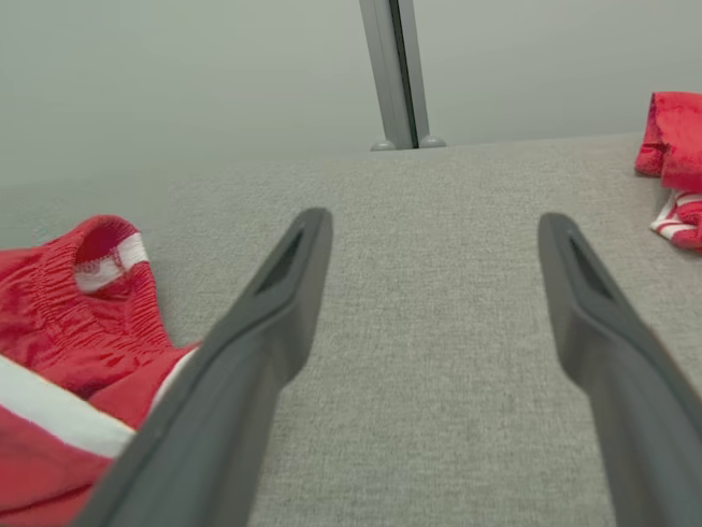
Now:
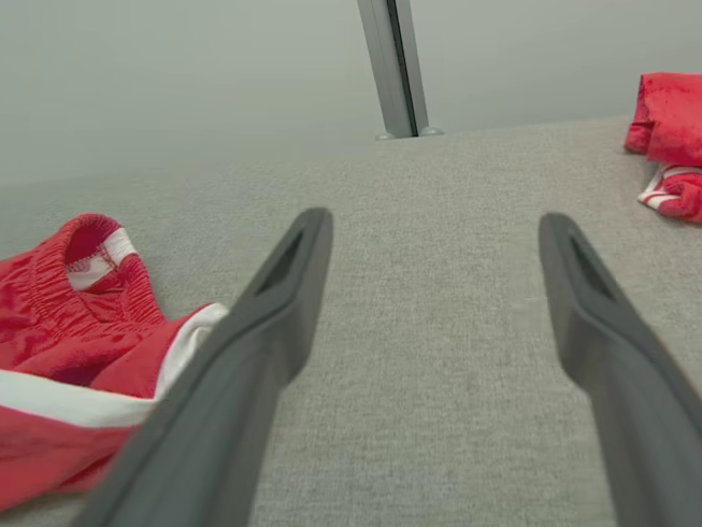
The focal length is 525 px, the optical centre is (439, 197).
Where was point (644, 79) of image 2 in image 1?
[655, 96]
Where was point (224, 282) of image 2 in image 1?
[210, 304]
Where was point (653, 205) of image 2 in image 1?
[666, 235]
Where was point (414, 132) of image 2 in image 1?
[414, 141]
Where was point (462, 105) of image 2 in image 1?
[465, 115]
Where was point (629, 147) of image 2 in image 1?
[640, 170]
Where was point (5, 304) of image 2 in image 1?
moved
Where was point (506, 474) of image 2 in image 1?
out of view
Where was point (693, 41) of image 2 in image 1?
out of view
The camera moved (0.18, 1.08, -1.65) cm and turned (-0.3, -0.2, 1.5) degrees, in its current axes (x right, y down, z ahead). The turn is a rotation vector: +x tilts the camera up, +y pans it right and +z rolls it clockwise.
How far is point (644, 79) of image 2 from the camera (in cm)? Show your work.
In image 1: (655, 96)
Lens distortion: small
With the camera's turn undone = (655, 96) rotated by (0.3, 0.2, -1.5) degrees = (655, 87)
Shift in x = 655 - 644 = 11 px
Pixels from centre = 655 - 439 = 216 px
Depth = (focal length * move right - pixels from centre * move ahead) / shift = (525 * 0.18 - 216 * (-1.65)) / 11 = (94.5 - (-356.4)) / 11 = 450.9 / 11 = 41.0 cm
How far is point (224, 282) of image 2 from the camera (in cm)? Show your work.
In image 1: (210, 304)
Lens distortion: small
With the camera's turn undone = (210, 304) rotated by (0.3, 0.2, -1.5) degrees = (215, 307)
Shift in y = 307 - 282 = 25 px
Pixels from centre = 307 - 197 = 110 px
Depth = (focal length * move down - pixels from centre * move ahead) / shift = (525 * 1.08 - 110 * (-1.65)) / 25 = (567 - (-181.5)) / 25 = 748.5 / 25 = 29.9 cm
